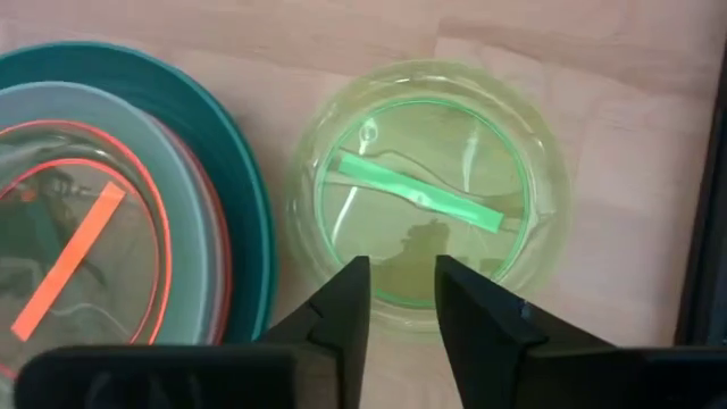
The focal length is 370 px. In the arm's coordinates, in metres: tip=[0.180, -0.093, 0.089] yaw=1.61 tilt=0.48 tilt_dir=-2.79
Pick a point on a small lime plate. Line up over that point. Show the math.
Small lime plate: pixel (426, 193)
Where the gripper would land: (412, 256)
Offset right in the picture ≈ 0.009 m
Offset up in the picture ≈ 0.036 m
Picture right, in the arm's axes = (cos(yaw), sin(yaw)) = (cos(1.61), sin(1.61)) = (-0.039, 0.999)
Picture up, in the arm's axes = (-sin(yaw), cos(yaw)) = (-0.999, -0.039)
Move = offset right · picture right + offset up · picture up = 0.009 · (-0.039, 0.999) + 0.036 · (-0.999, -0.039) = (-0.036, 0.008) m
Goal = tip + move = (0.180, -0.093) + (-0.036, 0.008) = (0.144, -0.085) m
Distance to move = √((-0.036)² + 0.008²) = 0.037 m
Lined up before moving (within 0.02 m)? 0.037 ≥ 0.02, so no
